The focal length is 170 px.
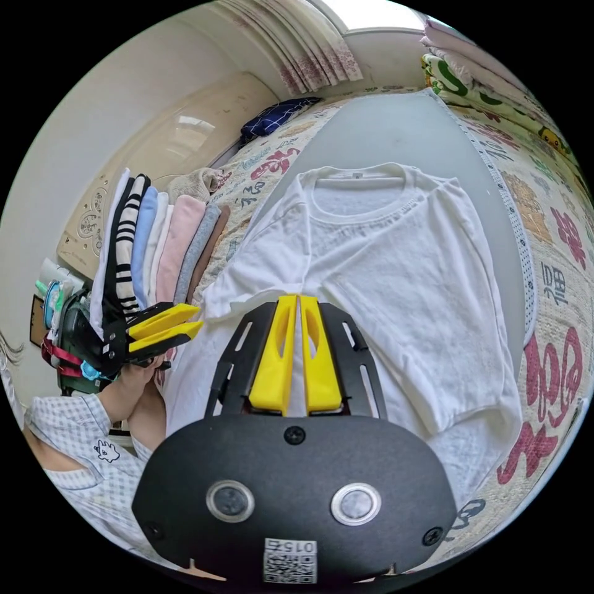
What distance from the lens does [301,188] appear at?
0.394m

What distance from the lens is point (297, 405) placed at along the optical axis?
0.701ft

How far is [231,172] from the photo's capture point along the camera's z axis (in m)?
0.799

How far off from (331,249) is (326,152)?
1.354 feet

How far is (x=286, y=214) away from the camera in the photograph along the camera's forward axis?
379 millimetres

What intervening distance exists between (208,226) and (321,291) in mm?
496

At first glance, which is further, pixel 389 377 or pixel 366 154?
pixel 366 154

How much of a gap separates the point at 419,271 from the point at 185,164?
168.4 centimetres

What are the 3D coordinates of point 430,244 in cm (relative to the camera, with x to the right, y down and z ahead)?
(19.6, -8.5, 20.5)

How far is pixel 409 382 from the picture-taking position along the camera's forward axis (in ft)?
0.556

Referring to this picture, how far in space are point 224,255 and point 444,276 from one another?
1.770 feet

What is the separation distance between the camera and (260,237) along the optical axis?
391 mm

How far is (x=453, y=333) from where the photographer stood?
6.36 inches

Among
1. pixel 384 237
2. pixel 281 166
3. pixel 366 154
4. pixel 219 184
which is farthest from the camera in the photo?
pixel 219 184

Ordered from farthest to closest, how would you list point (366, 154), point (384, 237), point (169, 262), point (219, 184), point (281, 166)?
point (219, 184) → point (281, 166) → point (169, 262) → point (366, 154) → point (384, 237)

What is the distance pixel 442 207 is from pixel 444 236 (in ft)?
0.181

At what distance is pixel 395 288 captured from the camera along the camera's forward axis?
213 millimetres

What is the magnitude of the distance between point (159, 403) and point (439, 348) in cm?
72.8

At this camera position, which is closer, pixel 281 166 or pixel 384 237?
pixel 384 237

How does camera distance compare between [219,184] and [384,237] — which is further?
[219,184]

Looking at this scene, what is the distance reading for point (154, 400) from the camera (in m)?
0.406

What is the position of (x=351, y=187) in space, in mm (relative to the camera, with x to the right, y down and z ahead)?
(113, -242, 313)

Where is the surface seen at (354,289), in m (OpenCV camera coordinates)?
(0.081, -0.019, 0.243)
